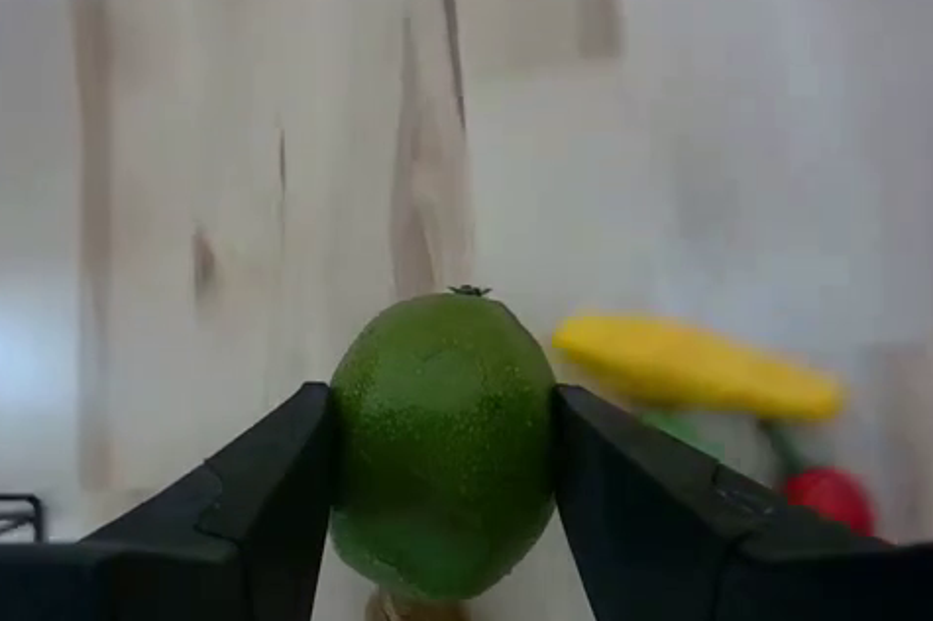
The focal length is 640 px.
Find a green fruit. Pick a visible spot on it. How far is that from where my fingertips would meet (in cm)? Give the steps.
Where the fingertips would meet: pixel (443, 410), depth ~ 11.0 cm
Green fruit: pixel (442, 382), depth ~ 9.9 cm
Ahead = object depth - fingertip depth = 9.9 - 11.0 = -1.1 cm
Right of the fingertips ~ -0.1 cm
Down from the fingertips ~ -0.6 cm
Distance = sqrt(ahead**2 + right**2 + down**2) = sqrt((-1.1)**2 + (-0.1)**2 + (-0.6)**2) = 1.3 cm
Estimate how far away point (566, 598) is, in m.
0.156
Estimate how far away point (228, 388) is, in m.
0.190
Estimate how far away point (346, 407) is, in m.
0.102
